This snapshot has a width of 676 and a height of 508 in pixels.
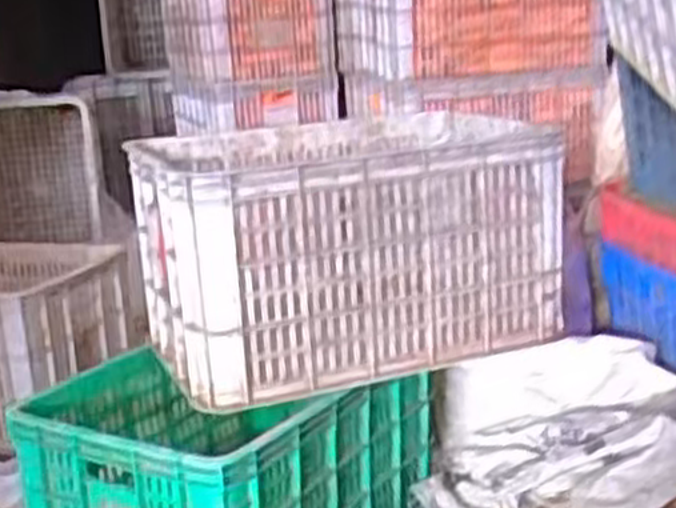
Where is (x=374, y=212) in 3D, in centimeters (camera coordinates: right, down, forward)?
(4.2, -4.9, 118.1)

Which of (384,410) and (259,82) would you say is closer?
(384,410)

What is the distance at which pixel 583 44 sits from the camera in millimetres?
2136

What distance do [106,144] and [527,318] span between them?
1.820m

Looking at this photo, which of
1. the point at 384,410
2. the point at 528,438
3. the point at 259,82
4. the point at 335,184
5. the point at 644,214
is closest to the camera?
the point at 335,184

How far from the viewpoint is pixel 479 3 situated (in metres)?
2.046

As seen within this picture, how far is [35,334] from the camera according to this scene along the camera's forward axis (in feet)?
5.442

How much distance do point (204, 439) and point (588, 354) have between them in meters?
0.587

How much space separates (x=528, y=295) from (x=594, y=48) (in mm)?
1051

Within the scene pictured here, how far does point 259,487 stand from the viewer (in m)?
1.073

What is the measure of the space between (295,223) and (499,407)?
55.3cm

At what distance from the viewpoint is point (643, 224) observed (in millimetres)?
1592

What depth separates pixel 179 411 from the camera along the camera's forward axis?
1.416m

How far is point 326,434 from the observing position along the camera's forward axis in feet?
3.872

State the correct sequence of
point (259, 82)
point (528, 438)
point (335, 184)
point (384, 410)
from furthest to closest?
1. point (259, 82)
2. point (528, 438)
3. point (384, 410)
4. point (335, 184)

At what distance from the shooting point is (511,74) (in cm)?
210.6

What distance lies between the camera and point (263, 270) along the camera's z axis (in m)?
1.145

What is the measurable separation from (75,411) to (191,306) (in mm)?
267

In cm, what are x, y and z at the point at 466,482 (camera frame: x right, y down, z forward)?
(18.0, 32.1, 141.5)

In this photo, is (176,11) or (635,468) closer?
(635,468)

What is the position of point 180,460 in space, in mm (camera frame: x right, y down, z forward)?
(-163, 214, 1043)

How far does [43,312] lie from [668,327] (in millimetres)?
990

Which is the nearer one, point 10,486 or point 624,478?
point 624,478
